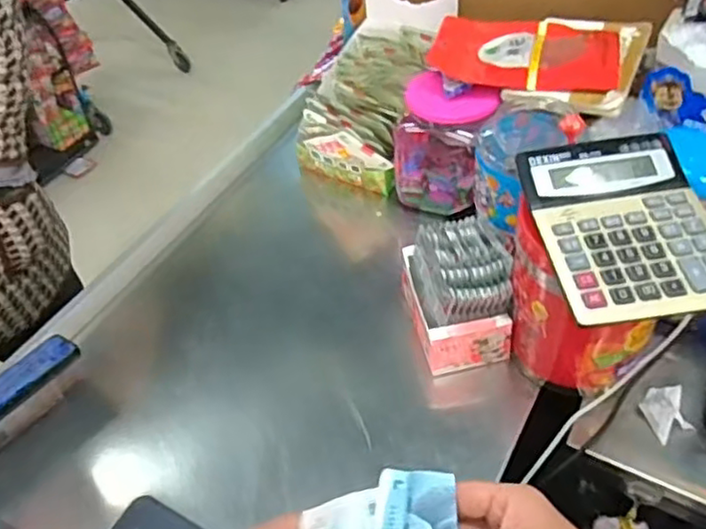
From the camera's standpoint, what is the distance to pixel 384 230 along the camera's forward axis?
3.293 feet

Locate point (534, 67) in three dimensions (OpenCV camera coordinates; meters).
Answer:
(0.222, -0.242, 0.803)

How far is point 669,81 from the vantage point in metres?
0.739

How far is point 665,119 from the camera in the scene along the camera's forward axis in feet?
2.514

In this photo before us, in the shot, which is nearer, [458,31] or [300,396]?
[300,396]

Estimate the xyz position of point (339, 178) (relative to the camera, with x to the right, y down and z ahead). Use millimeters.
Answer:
(-20, -129, 983)

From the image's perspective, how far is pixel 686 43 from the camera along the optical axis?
72.9 centimetres

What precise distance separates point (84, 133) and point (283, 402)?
2.069 metres

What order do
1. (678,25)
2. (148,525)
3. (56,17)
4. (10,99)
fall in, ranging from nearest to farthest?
(148,525) < (678,25) < (10,99) < (56,17)

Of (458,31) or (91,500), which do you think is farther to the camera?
(458,31)

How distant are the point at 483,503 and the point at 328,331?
1.393ft

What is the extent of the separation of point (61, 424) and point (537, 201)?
581 millimetres

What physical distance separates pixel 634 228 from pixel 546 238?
0.074 metres

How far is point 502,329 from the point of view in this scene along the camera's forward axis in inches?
27.65

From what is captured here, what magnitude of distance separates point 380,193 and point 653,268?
0.477 m

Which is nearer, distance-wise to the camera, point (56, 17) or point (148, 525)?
point (148, 525)

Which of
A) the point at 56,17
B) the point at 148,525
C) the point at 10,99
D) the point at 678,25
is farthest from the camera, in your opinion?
the point at 56,17

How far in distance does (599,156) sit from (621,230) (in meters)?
0.088

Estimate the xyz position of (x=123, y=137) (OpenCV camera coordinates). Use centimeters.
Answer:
(-92.4, -51.5, 264.1)

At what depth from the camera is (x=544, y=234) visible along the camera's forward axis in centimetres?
57.8

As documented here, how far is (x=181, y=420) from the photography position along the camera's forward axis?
74.4 centimetres

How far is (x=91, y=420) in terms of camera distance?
76.4cm

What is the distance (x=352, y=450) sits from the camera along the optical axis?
68.6cm
